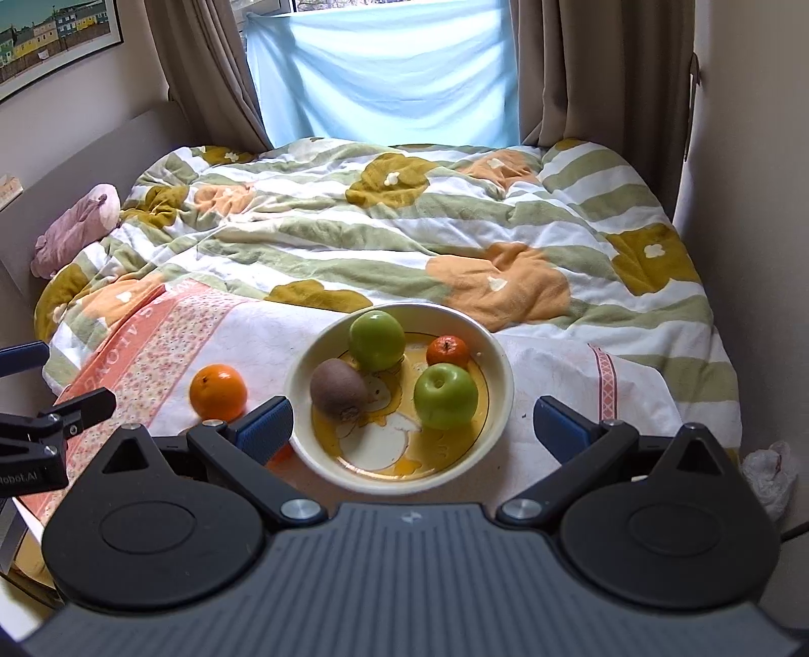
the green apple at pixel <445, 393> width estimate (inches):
2
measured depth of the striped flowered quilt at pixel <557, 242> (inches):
29
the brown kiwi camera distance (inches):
12
